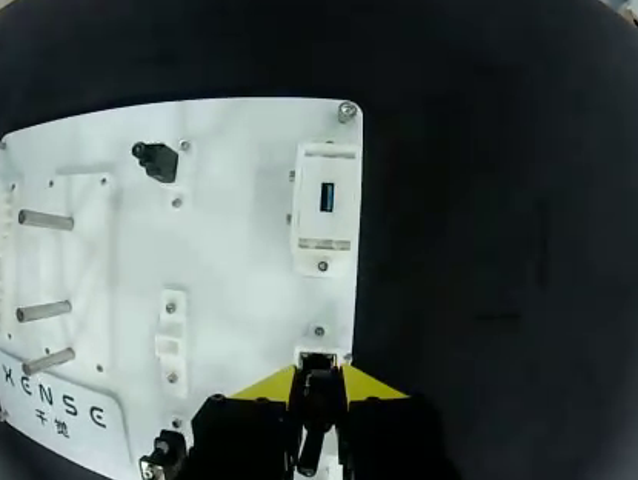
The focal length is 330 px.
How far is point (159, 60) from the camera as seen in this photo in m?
0.17

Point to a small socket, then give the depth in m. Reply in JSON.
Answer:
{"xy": [319, 351], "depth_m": 0.141}

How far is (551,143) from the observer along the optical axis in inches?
6.57

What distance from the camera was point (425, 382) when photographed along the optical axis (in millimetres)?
162

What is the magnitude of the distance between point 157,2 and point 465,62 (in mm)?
228

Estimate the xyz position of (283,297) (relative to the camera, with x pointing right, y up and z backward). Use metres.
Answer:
(-0.017, -0.028, -0.156)

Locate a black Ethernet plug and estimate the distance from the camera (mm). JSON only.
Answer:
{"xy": [314, 410], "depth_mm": 89}

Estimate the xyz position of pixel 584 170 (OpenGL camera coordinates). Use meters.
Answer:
(0.182, 0.051, -0.165)

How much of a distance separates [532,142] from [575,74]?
9.4 cm

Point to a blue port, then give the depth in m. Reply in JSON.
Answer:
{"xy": [325, 206], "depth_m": 0.137}

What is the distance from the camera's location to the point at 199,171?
0.527ft

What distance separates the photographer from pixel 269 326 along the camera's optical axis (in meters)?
0.15

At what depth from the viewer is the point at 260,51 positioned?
0.17 meters

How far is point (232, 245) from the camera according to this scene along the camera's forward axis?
158mm

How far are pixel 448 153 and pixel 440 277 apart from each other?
0.07 meters

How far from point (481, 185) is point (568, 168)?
74 millimetres

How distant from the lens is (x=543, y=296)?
0.16m
